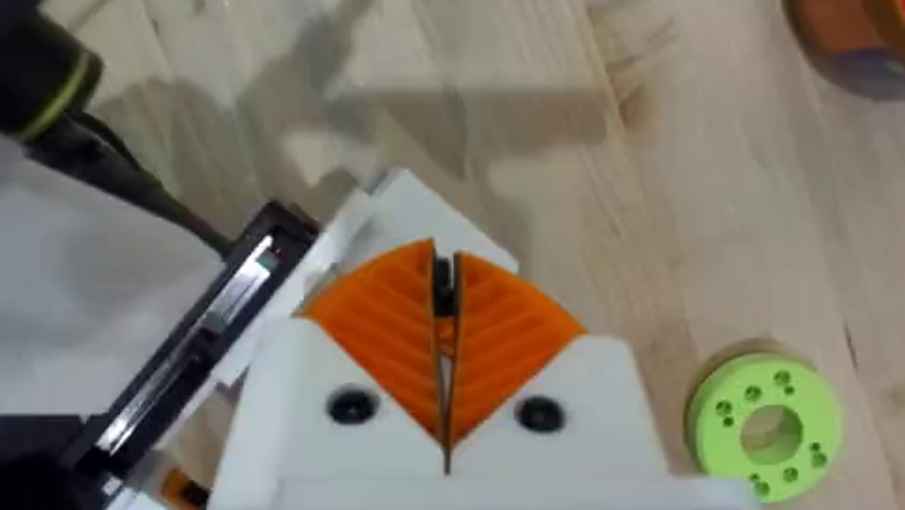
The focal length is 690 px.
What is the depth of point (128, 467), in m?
0.208
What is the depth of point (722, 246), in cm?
40.7
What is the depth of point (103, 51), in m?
0.378
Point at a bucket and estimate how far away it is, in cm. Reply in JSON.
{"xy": [870, 53], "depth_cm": 33.5}
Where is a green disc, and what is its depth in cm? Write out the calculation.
Position in the image: (763, 413)
Opposite edges: (698, 390), (834, 458)
Size in pixels = sqrt((834 - 698)**2 + (458 - 390)**2) = 152 px
True size ~ 9.2 cm
Depth = focal length * true size / size in pixels = 690 * 9.2 / 152 = 41.8 cm
